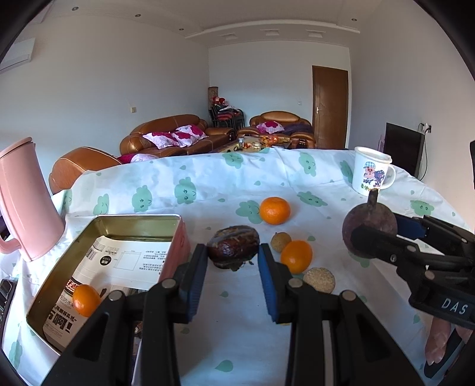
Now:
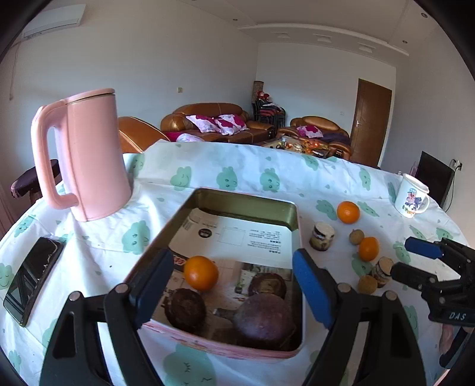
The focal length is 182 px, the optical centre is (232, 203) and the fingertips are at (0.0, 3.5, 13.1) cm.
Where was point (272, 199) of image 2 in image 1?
[160, 215]
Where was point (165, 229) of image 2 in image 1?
[59, 263]
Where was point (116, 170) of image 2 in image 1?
[44, 211]
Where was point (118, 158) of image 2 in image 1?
[43, 199]
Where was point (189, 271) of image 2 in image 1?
[74, 299]
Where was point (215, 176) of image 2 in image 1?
[130, 198]
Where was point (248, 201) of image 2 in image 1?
[142, 221]
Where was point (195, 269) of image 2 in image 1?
[76, 297]
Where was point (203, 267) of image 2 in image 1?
[84, 295]
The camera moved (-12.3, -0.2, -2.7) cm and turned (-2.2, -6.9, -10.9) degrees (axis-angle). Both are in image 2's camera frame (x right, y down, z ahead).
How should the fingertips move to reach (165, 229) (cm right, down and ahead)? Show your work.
In image 1: (59, 263)
Lens distortion: too large to triangulate
Depth by eye ≈ 18.4 cm
Right of the camera ≈ -7.2 cm
Down from the camera ≈ 2.8 cm
From the fingertips = (right, down, depth) - fingertips = (-7.2, 2.8, 18.4) - (0.0, 3.5, 13.1) = (-7.2, -0.7, 5.3) cm
If I closed now, would that point be between the fingertips? no
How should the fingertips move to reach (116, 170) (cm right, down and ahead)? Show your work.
In image 1: (44, 211)
Lens distortion: too large to triangulate
Depth by eye ≈ 26.6 cm
Right of the camera ≈ -20.2 cm
Down from the camera ≈ -5.6 cm
From the fingertips = (right, down, depth) - fingertips = (-20.2, -5.6, 26.6) - (0.0, 3.5, 13.1) = (-20.2, -9.1, 13.5) cm
If I closed now, would that point be between the fingertips? no
